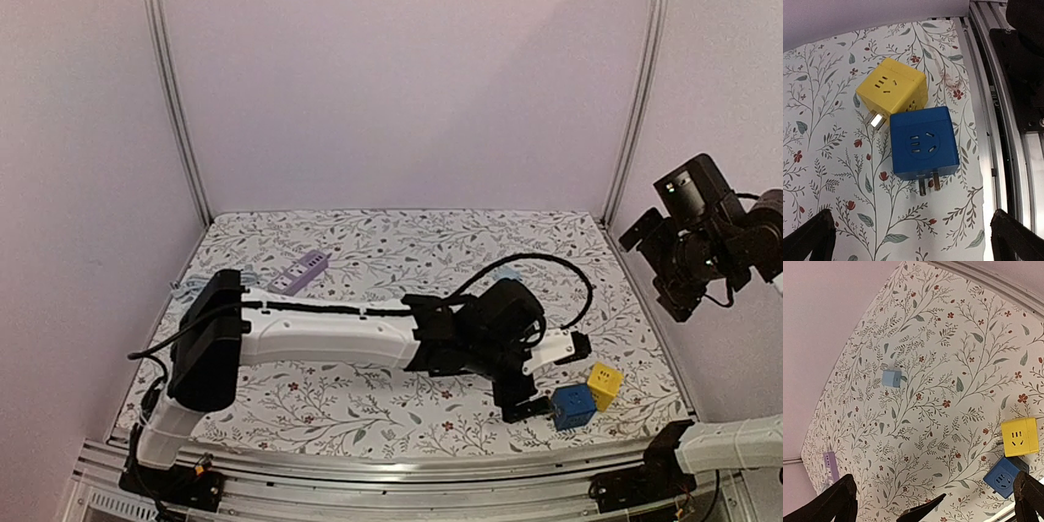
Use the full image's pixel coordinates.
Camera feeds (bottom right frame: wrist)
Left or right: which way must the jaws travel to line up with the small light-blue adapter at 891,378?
left
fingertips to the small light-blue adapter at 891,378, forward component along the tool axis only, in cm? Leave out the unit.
37
